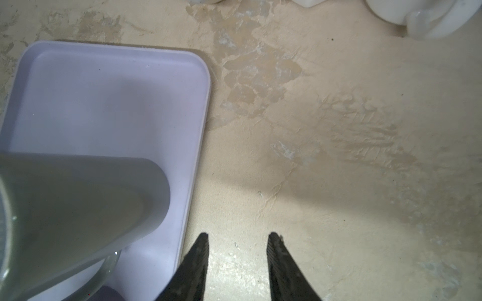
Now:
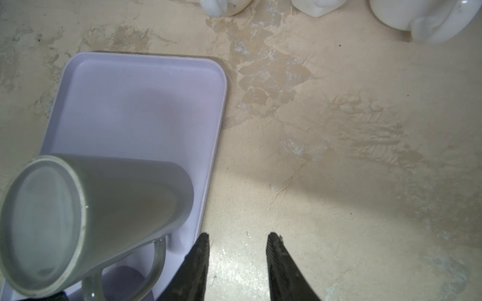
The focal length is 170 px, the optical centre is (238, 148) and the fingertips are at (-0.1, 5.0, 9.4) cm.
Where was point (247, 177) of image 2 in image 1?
[235, 184]
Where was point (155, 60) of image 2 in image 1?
[128, 52]
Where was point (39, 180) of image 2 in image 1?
out of view
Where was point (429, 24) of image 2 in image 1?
[427, 18]
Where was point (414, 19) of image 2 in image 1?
[410, 13]
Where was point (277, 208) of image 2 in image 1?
[267, 216]
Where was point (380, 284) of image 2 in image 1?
[374, 292]
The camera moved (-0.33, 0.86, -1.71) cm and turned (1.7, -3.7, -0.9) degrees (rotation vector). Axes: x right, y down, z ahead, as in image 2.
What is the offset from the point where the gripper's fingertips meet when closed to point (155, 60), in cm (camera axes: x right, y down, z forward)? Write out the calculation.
Match in image 1: (128, 52)
Lens distortion: small
Corrected for the turn = (128, 52) rotated by (-1.7, 3.7, 0.9) degrees = (146, 60)
Disparity in x = 146 - 155 = -9 px, too small to triangulate
Depth: about 22.9 cm
Right of the camera: about -11.2 cm
Down from the camera: about -11.1 cm
From the fingertips = (right, down, depth) - fingertips = (-11.2, -11.1, 22.9) - (-0.1, 5.0, 9.4) = (-11.1, -16.1, 13.5) cm
Between the fingers? no
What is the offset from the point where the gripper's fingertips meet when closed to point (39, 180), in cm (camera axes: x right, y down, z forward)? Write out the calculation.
Match in image 1: out of view, so can't triangulate
Depth: about 10.6 cm
Right of the camera = (x - centre x) * depth / focal length = (39 - 238) * 10.6 / 170 = -12.4 cm
Down from the camera = (y - centre y) * depth / focal length = (180 - 148) * 10.6 / 170 = 2.0 cm
From the fingertips = (right, down, depth) - fingertips = (-12.4, 2.0, 10.6) - (-0.1, 5.0, 9.4) = (-12.3, -3.0, 1.2) cm
Between the fingers? no
